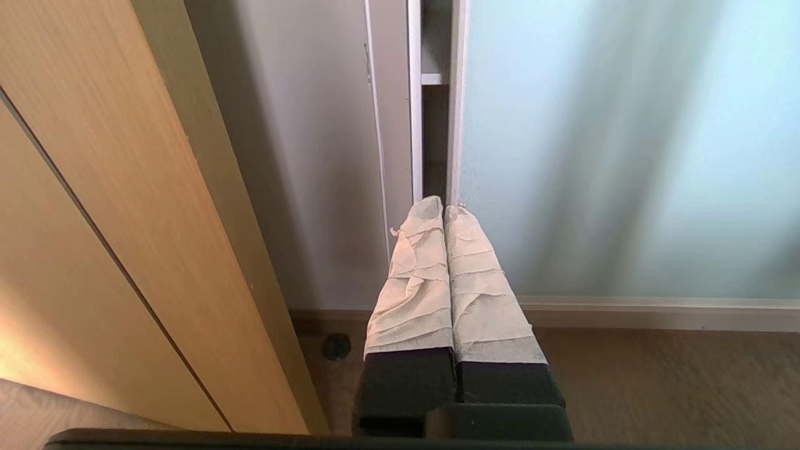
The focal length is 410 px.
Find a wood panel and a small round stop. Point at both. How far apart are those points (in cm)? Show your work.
Wood panel: at (99, 217), depth ≈ 38.0 cm
Small round stop: at (337, 345), depth ≈ 88.8 cm
Gap in the image plane ≈ 30.2 cm
Depth gap = 88.8 - 38.0 = 50.8 cm
Total distance = sqrt(gap in the image plane^2 + depth gap^2) = sqrt(30.2^2 + 50.8^2) = 59.1 cm
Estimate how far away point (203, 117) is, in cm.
29.5
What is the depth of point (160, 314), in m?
0.479
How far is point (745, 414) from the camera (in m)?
0.764
